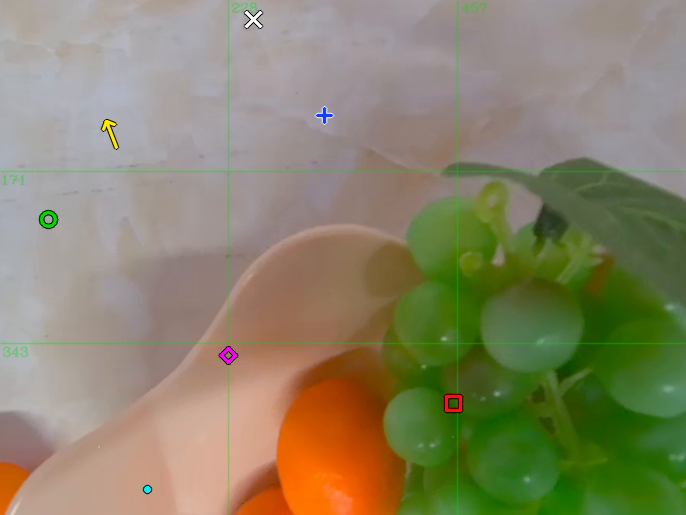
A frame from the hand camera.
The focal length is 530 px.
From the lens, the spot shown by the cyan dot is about 14 cm away.
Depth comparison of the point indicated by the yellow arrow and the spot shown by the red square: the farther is the point indicated by the yellow arrow.
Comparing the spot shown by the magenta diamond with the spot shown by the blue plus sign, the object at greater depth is the spot shown by the blue plus sign.
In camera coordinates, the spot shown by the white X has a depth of 20 cm.
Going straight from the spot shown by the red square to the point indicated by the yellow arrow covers 16 cm.
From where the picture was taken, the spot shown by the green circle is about 19 cm away.
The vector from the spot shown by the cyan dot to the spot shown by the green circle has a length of 11 cm.
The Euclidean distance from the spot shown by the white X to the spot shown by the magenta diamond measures 12 cm.
